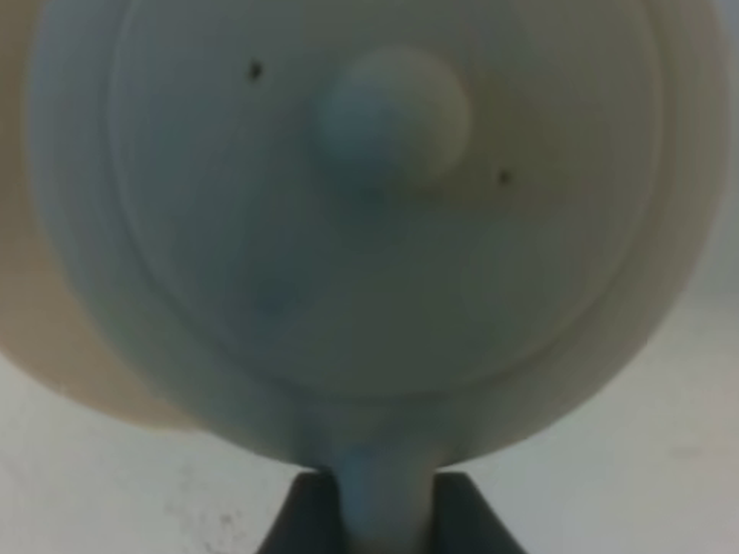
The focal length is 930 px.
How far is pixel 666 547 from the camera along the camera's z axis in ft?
0.72

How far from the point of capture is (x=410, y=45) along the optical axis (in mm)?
131

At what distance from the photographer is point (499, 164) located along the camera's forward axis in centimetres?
13.7

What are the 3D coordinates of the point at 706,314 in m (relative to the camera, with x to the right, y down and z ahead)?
(0.071, 0.008, 0.200)

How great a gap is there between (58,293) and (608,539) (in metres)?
0.13

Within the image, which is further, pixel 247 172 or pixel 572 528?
pixel 572 528

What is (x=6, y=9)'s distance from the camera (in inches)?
6.61

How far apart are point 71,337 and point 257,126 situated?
82mm

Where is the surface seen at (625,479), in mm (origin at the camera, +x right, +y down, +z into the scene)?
(58, 46, 213)

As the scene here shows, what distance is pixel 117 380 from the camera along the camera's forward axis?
0.20 meters

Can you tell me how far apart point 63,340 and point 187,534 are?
0.06 meters

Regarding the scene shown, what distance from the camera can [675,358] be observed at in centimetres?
20.4

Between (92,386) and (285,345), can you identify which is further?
(92,386)

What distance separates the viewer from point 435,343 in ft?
0.45

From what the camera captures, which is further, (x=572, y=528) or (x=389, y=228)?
(x=572, y=528)

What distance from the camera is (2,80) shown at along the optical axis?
0.17 m

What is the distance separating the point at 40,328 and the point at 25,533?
2.13 inches

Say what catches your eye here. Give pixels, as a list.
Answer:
- brown teapot (386, 161)
